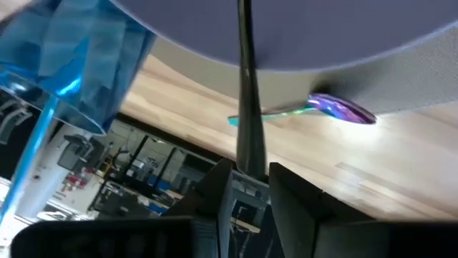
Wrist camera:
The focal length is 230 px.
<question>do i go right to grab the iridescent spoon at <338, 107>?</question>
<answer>Yes</answer>
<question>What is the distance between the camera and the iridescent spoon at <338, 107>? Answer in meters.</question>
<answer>Approx. 0.190m</answer>
